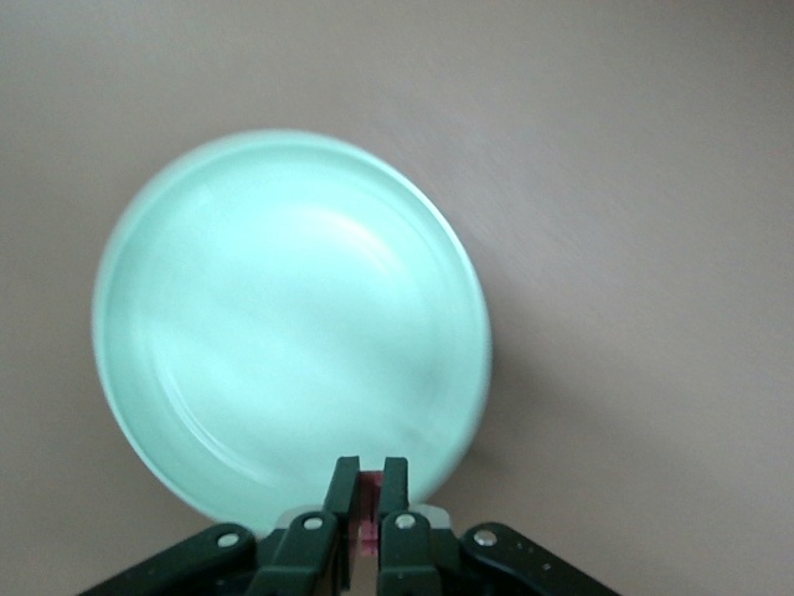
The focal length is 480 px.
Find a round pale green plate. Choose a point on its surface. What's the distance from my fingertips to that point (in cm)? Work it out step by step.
Where the fingertips would meet: pixel (370, 485), depth ≈ 16.4 cm
Round pale green plate: pixel (290, 317), depth ≈ 25.0 cm
Ahead = object depth - fingertip depth = 25.0 - 16.4 = 8.6 cm
Right of the fingertips ≈ -4.7 cm
Down from the fingertips ≈ -5.5 cm
Total distance = sqrt(ahead^2 + right^2 + down^2) = sqrt(8.6^2 + (-4.7)^2 + (-5.5)^2) = 11.2 cm
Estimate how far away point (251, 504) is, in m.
0.25
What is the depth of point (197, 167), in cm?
23.2
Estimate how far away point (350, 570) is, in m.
0.13
